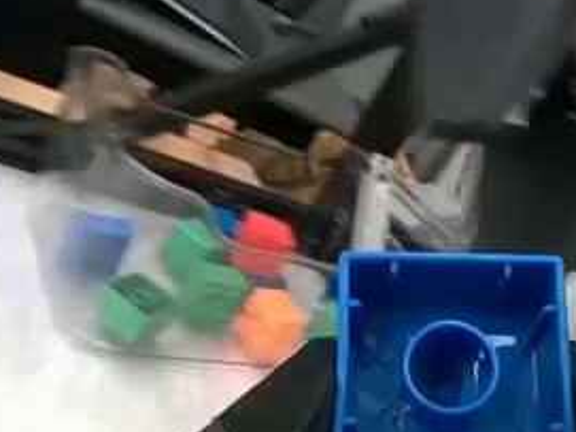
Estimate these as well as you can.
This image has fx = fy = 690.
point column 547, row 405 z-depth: 92 mm
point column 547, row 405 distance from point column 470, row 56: 61 mm
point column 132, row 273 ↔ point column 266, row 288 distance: 76 mm
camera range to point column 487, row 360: 95 mm
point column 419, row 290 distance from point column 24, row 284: 324 mm
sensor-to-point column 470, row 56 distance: 119 mm
